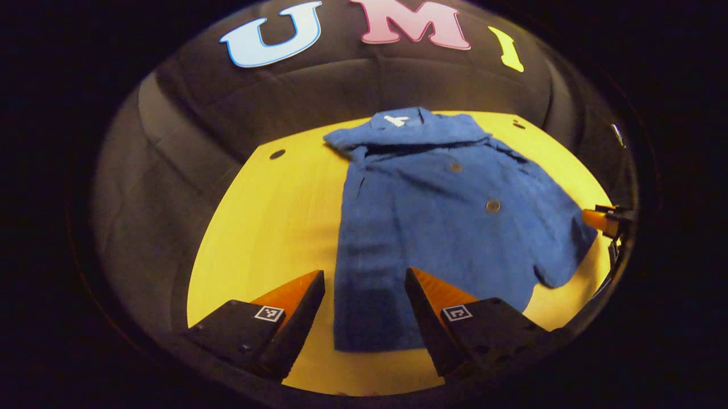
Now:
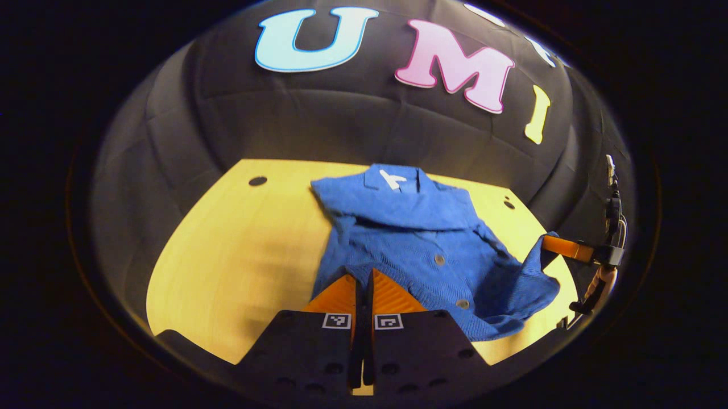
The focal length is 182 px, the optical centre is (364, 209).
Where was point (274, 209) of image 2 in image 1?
[297, 167]
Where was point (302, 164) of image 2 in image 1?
[313, 131]
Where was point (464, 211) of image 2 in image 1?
[470, 129]
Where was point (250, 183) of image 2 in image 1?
[271, 157]
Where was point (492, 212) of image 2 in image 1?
[503, 132]
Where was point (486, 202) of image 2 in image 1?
[495, 125]
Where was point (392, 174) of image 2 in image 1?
[396, 117]
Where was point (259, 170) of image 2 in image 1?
[276, 147]
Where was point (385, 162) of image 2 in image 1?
[387, 109]
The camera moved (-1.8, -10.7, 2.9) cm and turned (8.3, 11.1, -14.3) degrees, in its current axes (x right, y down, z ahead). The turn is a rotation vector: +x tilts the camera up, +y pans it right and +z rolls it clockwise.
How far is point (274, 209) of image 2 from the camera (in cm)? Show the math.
Same point in image 1: (297, 167)
Lens distortion: too large to triangulate
Depth by eye ≈ 36.9 cm
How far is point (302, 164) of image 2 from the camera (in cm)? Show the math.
Same point in image 1: (313, 131)
Lens distortion: too large to triangulate
Depth by eye ≈ 53.0 cm
